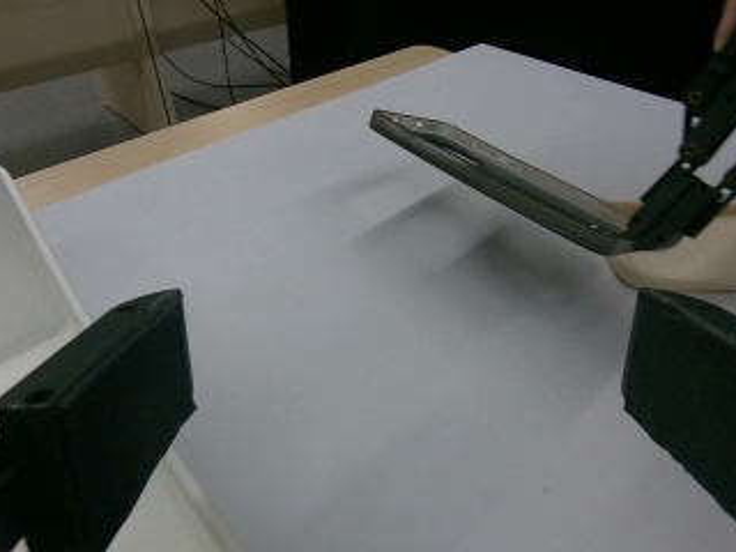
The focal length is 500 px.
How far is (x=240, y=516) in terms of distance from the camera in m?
0.199

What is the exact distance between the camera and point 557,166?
0.406m

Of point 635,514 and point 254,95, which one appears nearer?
point 635,514

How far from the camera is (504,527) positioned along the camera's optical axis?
0.198 metres

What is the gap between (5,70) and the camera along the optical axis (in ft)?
4.356

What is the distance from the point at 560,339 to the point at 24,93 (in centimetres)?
256.8

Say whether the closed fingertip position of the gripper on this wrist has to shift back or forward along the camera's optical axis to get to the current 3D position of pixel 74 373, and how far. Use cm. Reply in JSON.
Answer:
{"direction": "back", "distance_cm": 4.8}

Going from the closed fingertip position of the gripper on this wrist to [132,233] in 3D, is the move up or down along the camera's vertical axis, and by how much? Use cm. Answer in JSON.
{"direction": "up", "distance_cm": 3.6}

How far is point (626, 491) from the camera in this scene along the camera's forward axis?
0.210 metres

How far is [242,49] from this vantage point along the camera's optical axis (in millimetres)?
1777

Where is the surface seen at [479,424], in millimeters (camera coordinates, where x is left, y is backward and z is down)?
(-52, -232, 69)

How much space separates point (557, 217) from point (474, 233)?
3.99 inches

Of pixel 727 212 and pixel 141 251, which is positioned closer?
pixel 141 251

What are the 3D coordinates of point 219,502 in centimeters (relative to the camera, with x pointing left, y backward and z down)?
(6.0, -20.3, 9.3)

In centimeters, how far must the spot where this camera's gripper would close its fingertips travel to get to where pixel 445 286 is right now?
19.1

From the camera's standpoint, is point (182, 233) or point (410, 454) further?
point (182, 233)

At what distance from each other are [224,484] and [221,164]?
10.54 inches

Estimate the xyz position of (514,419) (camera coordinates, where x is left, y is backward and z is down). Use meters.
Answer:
(-0.069, -0.235, 0.068)

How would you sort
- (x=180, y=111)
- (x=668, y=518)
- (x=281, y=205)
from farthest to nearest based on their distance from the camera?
(x=180, y=111), (x=281, y=205), (x=668, y=518)

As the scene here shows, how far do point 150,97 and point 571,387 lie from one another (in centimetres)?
173.3

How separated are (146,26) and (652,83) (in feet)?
4.499

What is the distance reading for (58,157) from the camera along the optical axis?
1.734 metres

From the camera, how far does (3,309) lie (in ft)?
0.804

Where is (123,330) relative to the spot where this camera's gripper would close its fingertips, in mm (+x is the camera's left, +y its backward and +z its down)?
(48, 36, 1)

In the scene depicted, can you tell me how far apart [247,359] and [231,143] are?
0.775 ft

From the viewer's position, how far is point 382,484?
8.27 inches

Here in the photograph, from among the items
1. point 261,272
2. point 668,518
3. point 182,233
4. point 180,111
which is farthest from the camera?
point 180,111
